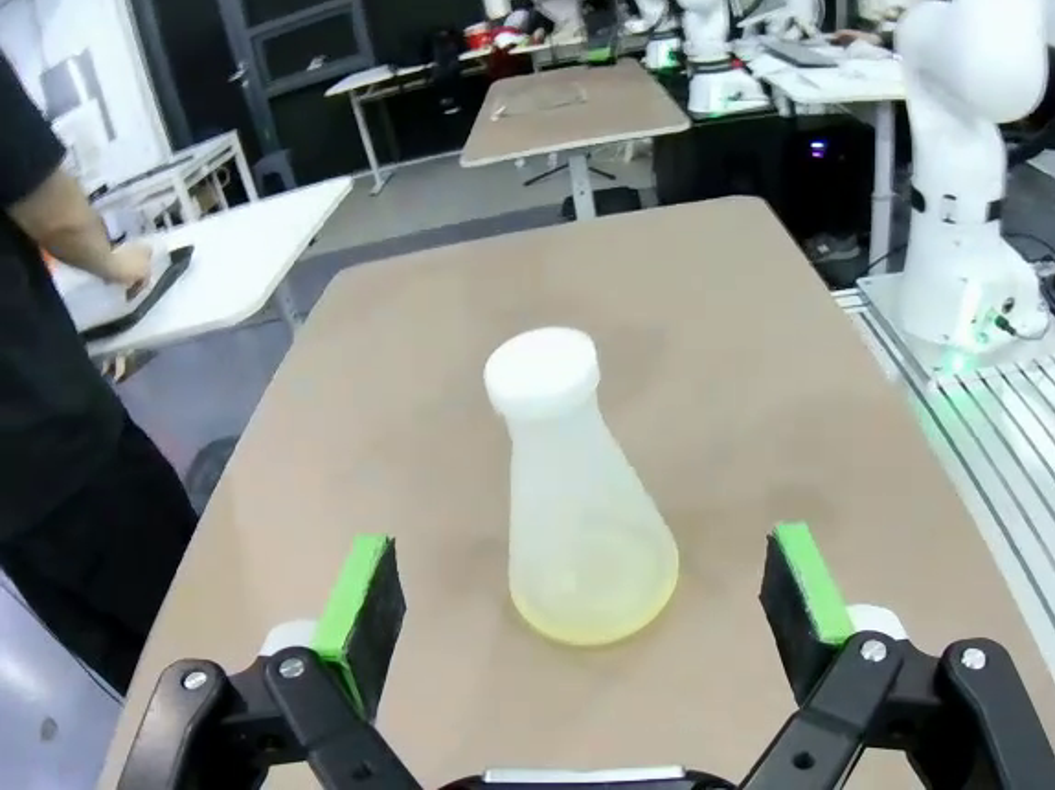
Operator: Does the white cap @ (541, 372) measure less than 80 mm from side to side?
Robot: yes
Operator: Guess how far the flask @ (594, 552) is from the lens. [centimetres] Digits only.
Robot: 33.2
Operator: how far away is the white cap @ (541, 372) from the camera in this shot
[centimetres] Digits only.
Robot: 29.8
